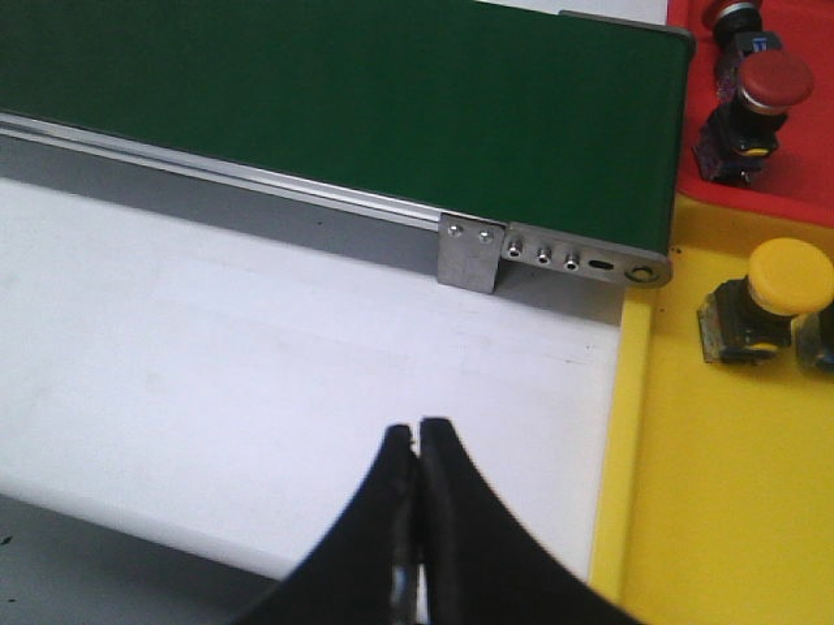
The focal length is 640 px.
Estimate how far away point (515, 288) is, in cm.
37.6
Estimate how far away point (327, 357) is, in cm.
35.7
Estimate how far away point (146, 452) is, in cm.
33.3
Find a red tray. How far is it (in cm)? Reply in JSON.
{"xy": [795, 185], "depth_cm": 40.1}
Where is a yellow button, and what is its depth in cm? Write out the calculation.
Position in the image: (791, 272)
Edges: (790, 238), (790, 315)
Size in the image = 315 - 238 = 77 px
Real size ≈ 3.6 cm
Depth = focal length × real size / size in the image = 640 × 3.6 / 77 = 29.9 cm
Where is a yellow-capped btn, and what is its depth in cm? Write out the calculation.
Position in the image: (746, 318)
Edges: (707, 361), (820, 250)
Size in the image = √((820 - 707)² + (361 - 250)²) = 158 px
Real size ≈ 8.1 cm
Depth = focal length × real size / size in the image = 640 × 8.1 / 158 = 32.8 cm
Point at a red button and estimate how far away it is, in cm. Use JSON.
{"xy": [777, 78], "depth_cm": 34.2}
